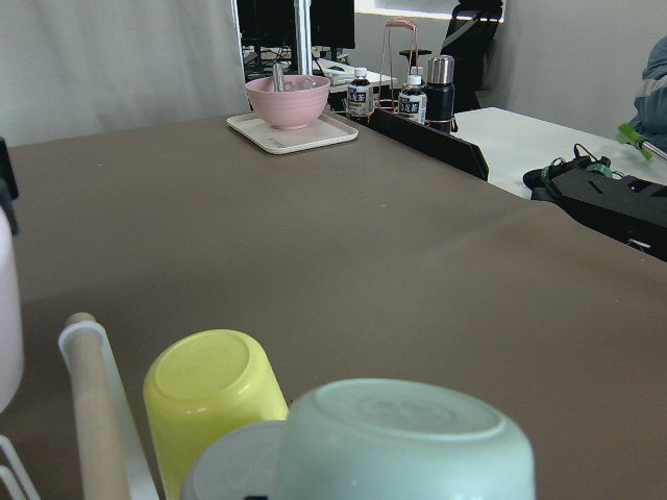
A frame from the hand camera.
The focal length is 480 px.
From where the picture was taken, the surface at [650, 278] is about 0.555m away.
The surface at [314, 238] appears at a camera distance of 0.665m.
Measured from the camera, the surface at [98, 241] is 0.676m away.
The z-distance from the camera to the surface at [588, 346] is 0.460m.
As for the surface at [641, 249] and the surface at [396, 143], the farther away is the surface at [396, 143].
